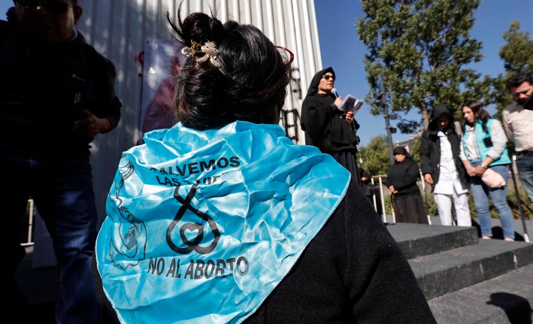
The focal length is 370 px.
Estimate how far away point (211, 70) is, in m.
1.407
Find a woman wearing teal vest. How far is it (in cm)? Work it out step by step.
Location: (484, 158)
Opposite edges: (474, 100), (505, 239)
Span in pixels = √((505 − 474)² + (239 − 100)²) = 142 px
True span ≈ 165.0 cm
Distance = focal length × true span ÷ span in pixels = 370 × 165.0 ÷ 142 = 429.9 cm
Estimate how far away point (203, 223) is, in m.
1.298
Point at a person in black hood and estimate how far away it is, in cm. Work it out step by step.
Location: (445, 166)
Opposite edges: (435, 106), (457, 225)
Span in pixels = √((457 − 435)² + (225 − 106)²) = 121 px
True span ≈ 155.1 cm
Distance = focal length × true span ÷ span in pixels = 370 × 155.1 ÷ 121 = 474.3 cm
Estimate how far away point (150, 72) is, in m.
3.676
